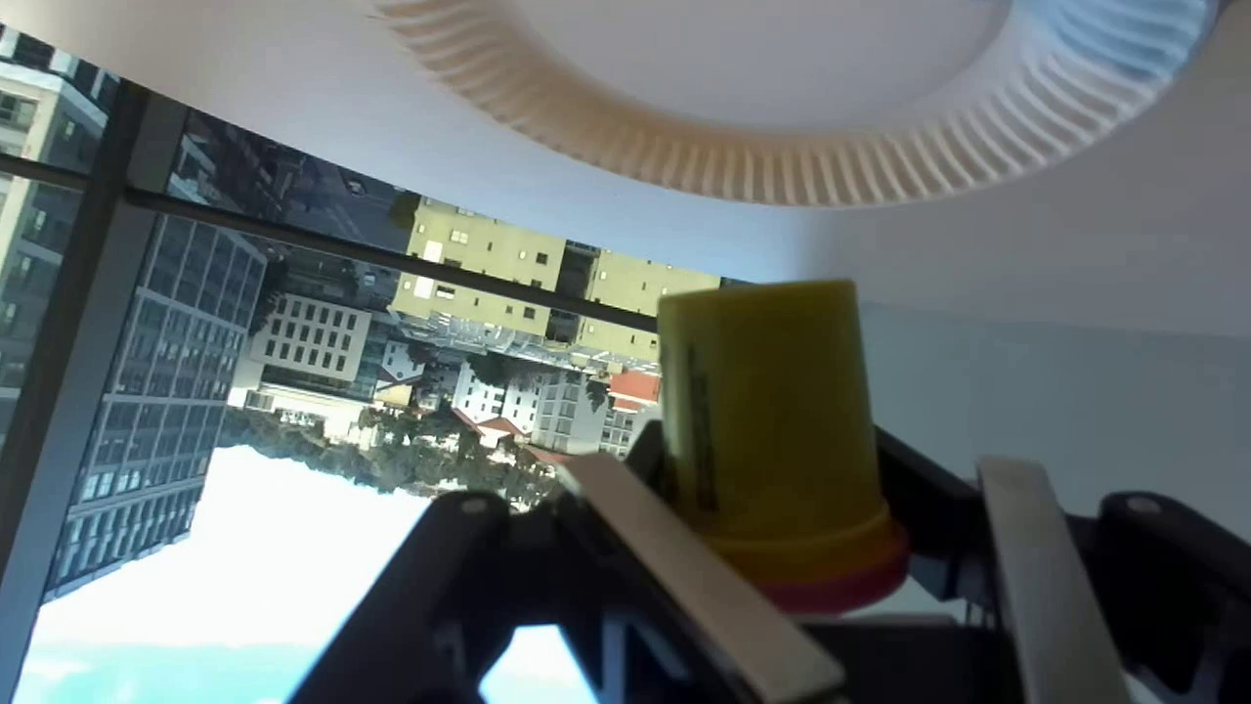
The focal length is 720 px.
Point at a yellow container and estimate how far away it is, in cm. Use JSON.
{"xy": [770, 451], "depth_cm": 12.0}
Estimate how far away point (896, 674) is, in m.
0.08
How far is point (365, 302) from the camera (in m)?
3.23
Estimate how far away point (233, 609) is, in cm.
294.7
